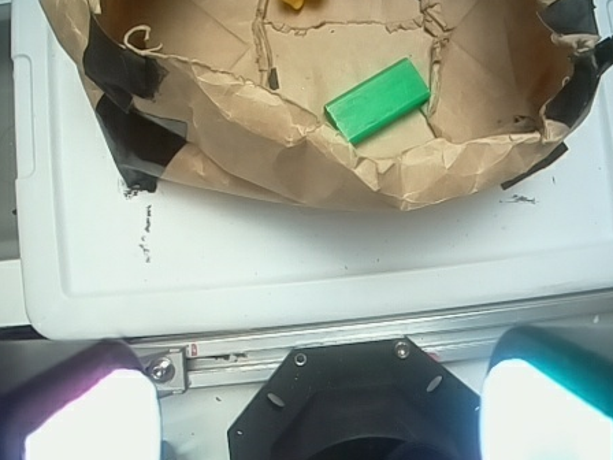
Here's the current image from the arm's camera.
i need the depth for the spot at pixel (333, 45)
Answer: 283 mm
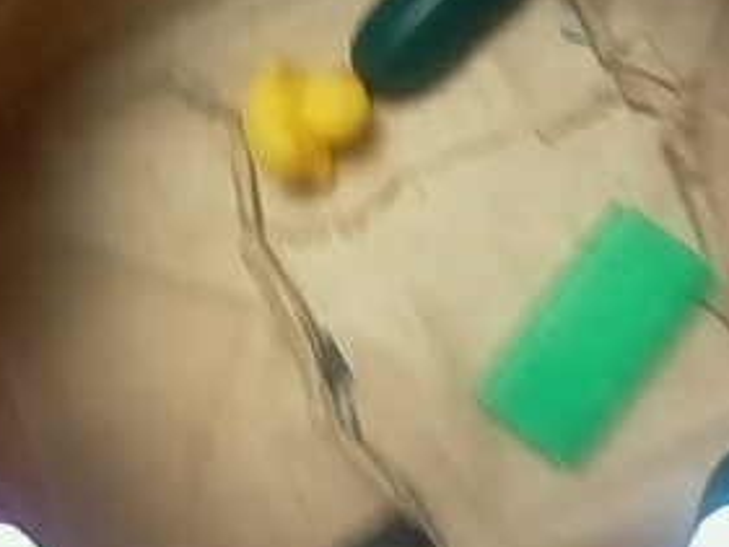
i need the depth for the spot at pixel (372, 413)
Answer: 226 mm
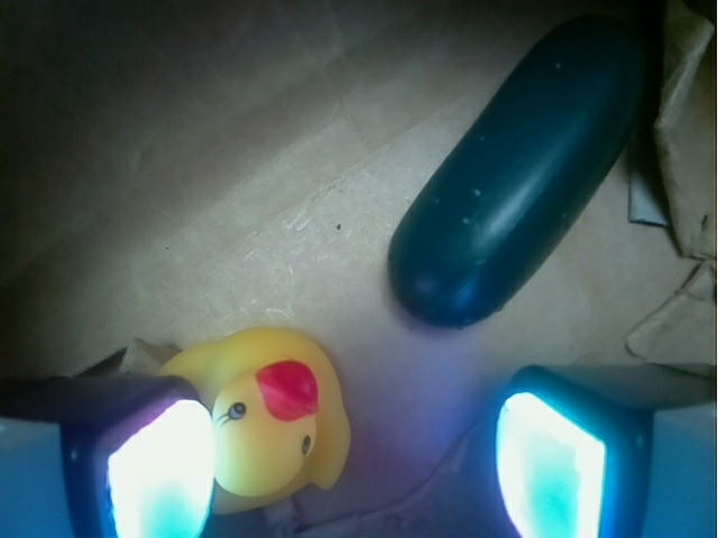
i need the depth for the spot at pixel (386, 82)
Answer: 73 mm
